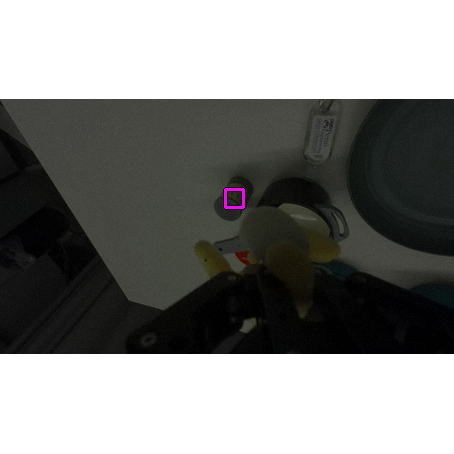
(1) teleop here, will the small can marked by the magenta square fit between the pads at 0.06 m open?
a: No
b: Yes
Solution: b
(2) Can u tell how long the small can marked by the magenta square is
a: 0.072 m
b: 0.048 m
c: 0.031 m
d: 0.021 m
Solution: a
